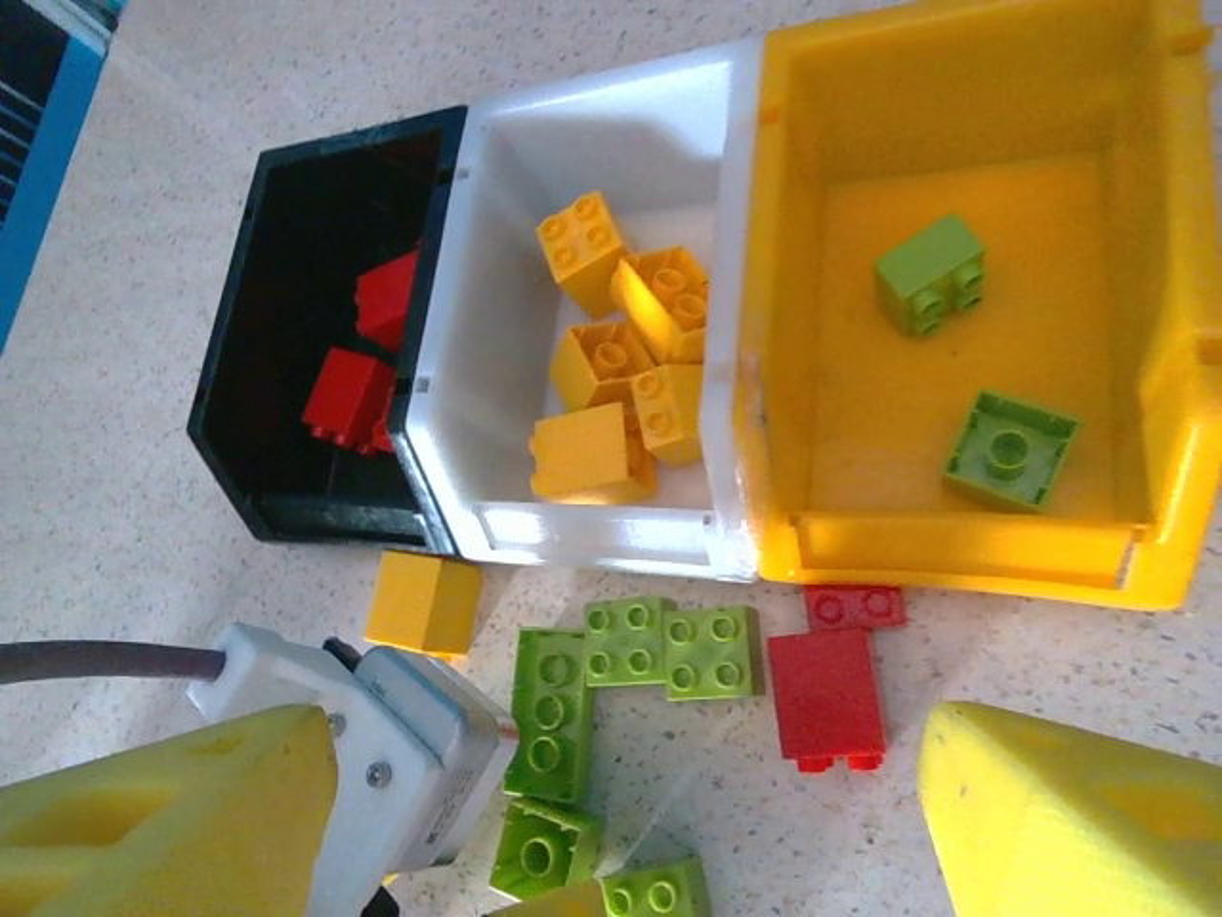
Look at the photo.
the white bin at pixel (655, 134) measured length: 7.2 inches.
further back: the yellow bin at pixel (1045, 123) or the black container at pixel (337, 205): The black container.
